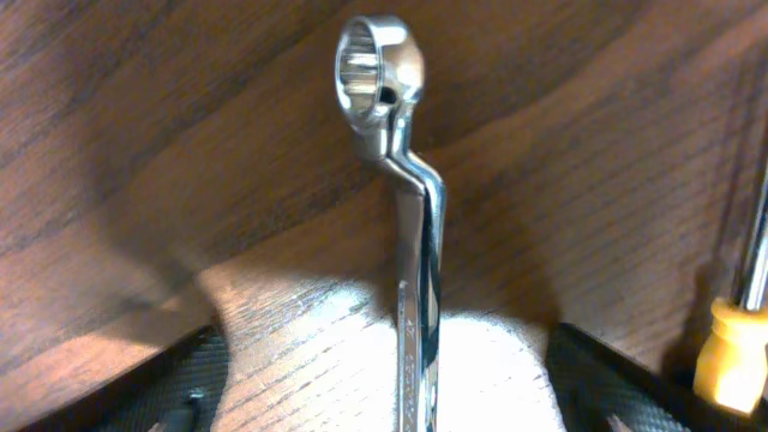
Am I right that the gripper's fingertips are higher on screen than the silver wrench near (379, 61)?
no
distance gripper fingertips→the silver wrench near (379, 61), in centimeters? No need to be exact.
~7 centimeters
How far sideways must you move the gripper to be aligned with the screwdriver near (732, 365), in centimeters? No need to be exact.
right by 8 centimeters
